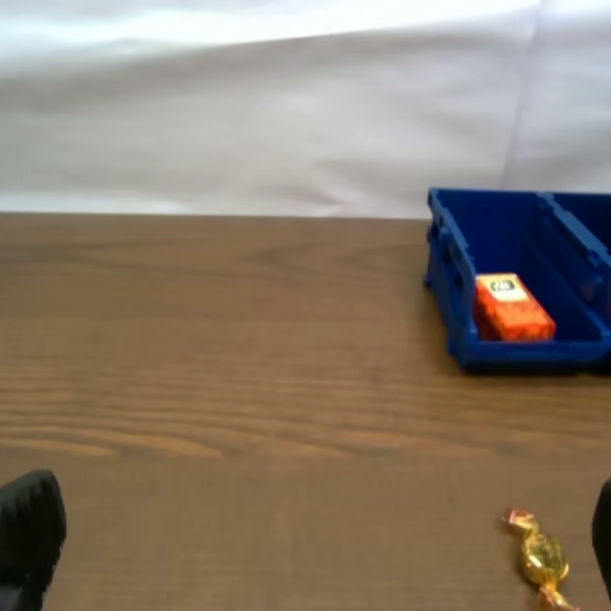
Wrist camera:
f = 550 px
Pulling the tray at (532, 353) toward the side edge of the photo it's farthest from: left or right?
left
Does a rightward nudge carry the orange candy at (513, 306) toward the centre or away from the centre of the image?
away from the centre
